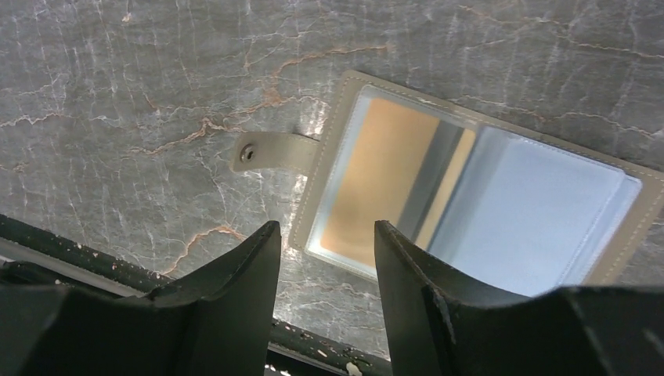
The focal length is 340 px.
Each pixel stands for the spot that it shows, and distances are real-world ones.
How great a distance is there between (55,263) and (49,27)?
0.560 ft

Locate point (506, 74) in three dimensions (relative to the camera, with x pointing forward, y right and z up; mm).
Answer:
(161, 85, 55)

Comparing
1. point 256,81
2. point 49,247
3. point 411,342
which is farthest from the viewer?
point 49,247

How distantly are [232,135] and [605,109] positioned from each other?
0.629ft

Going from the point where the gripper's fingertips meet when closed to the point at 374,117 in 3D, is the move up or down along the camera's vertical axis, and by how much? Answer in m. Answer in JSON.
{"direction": "up", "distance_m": 0.053}

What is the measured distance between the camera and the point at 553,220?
158 millimetres

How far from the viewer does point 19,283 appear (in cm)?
26.0

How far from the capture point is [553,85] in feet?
0.517

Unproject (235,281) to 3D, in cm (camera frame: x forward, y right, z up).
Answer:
(8.2, -2.3, -2.2)

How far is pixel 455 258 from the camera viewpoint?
0.174 m

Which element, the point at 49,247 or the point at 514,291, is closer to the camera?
the point at 514,291

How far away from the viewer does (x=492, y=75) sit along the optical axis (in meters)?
0.163

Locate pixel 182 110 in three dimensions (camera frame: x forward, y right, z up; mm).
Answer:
(207, -91, 49)

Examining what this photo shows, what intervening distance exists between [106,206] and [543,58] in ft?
0.912

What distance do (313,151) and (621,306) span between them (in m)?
0.164

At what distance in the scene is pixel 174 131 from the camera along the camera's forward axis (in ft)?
0.691

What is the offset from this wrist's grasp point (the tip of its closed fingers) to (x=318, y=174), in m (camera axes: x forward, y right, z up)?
(0.040, -0.006, 0.025)

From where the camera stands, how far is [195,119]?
0.675 feet

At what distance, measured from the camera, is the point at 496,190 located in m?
0.162

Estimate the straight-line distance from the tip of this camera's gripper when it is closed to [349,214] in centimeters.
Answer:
3.4

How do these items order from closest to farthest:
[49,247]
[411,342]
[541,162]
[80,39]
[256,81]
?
[411,342] < [541,162] < [256,81] < [80,39] < [49,247]

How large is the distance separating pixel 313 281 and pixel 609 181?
15.9 cm

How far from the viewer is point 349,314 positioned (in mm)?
205

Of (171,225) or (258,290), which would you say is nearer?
(258,290)

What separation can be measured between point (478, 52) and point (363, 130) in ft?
0.218

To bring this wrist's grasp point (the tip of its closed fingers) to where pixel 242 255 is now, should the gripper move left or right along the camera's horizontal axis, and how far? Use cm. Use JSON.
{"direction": "left", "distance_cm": 2.5}

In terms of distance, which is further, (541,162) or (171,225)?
(171,225)
